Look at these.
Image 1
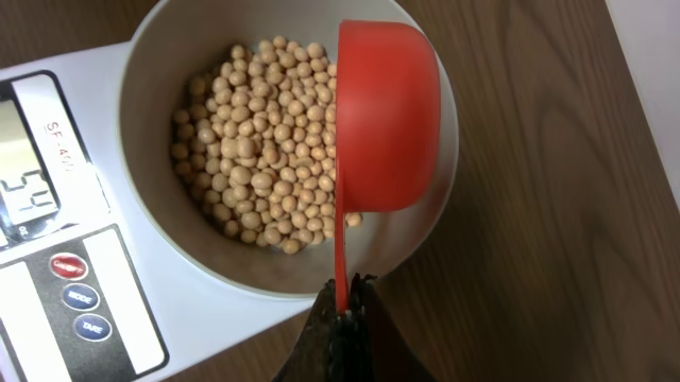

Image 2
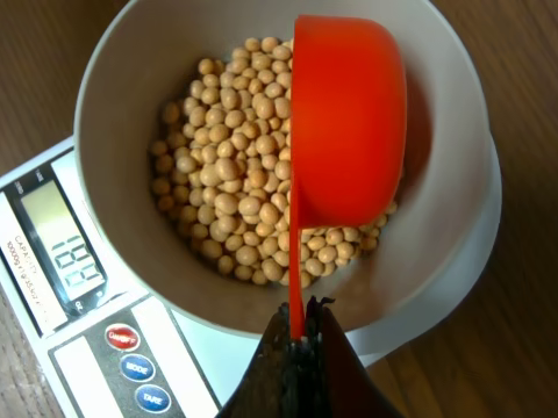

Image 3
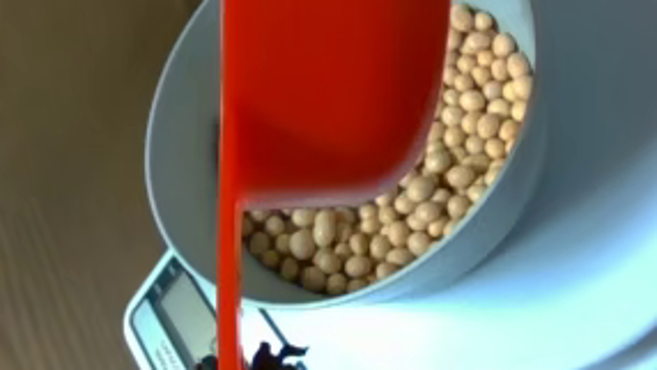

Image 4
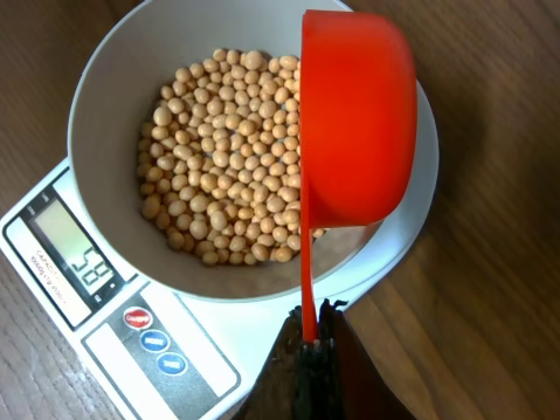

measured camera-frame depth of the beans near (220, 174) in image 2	0.14 metres
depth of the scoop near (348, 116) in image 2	0.09 metres
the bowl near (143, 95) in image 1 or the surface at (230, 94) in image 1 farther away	the surface at (230, 94) in image 1
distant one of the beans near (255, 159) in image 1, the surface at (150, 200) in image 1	the beans near (255, 159) in image 1
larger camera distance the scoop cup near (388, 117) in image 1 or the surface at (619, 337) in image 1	the surface at (619, 337) in image 1
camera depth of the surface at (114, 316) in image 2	0.16 metres
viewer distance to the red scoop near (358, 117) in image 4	0.09 metres
